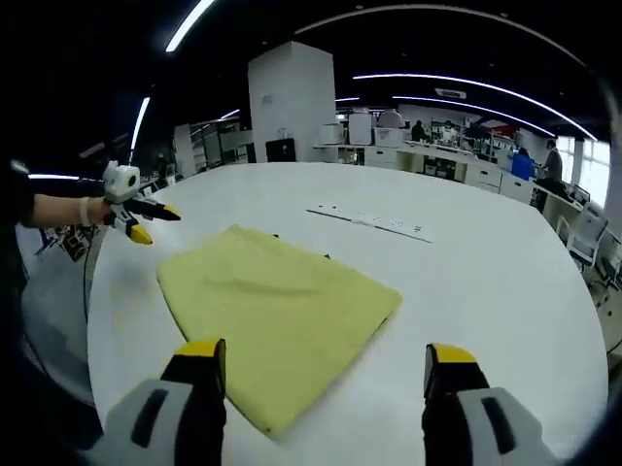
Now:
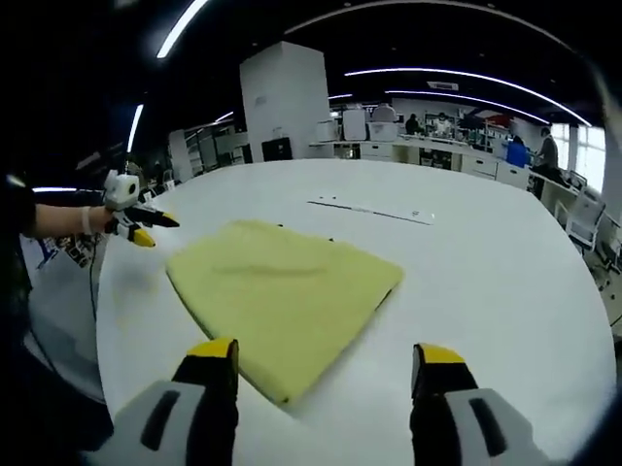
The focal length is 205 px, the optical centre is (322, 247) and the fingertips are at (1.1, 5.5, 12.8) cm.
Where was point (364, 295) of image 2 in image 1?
[358, 322]
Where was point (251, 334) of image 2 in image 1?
[239, 358]
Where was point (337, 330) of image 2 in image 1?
[327, 361]
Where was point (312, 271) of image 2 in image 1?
[306, 291]
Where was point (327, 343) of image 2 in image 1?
[315, 373]
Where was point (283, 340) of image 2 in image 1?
[271, 367]
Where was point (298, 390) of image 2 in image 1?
[282, 421]
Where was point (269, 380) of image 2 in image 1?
[254, 410]
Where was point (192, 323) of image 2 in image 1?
[181, 338]
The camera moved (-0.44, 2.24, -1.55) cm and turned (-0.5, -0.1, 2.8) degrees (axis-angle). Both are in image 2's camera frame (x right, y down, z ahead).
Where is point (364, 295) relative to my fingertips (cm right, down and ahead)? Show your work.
In image 1: (358, 322)
Lens distortion: too large to triangulate
Depth ≈ 21.5 cm
Right of the camera ≈ 4.7 cm
Down from the camera ≈ 5.2 cm
From the fingertips = (right, down, depth) − fingertips = (4.7, 5.2, 21.5) − (1.1, 5.5, 12.8) = (3.6, -0.3, 8.7) cm
Between the fingers? no
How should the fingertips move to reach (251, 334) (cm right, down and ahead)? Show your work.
In image 1: (239, 358)
Lens distortion: too large to triangulate
Depth ≈ 18.9 cm
Right of the camera ≈ -7.3 cm
Down from the camera ≈ 9.0 cm
From the fingertips = (right, down, depth) − fingertips = (-7.3, 9.0, 18.9) − (1.1, 5.5, 12.8) = (-8.4, 3.5, 6.1) cm
Between the fingers? no
